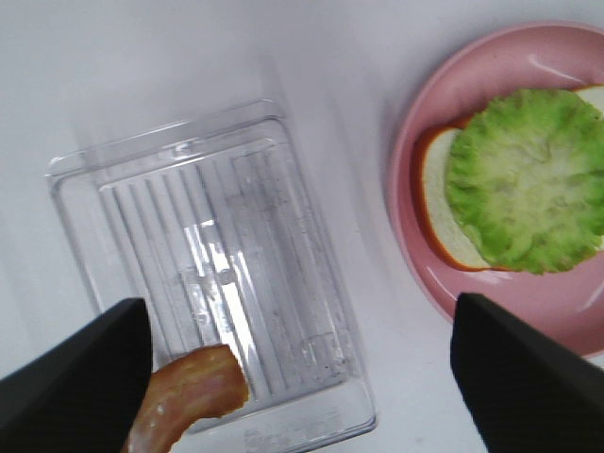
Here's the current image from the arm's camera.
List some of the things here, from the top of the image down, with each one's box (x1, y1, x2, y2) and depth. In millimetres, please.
1. pink plate: [388, 22, 604, 355], 323 mm
2. bread slice: [416, 85, 604, 271], 295 mm
3. green lettuce leaf: [445, 89, 604, 274], 291 mm
4. clear plastic tray: [48, 100, 375, 453], 305 mm

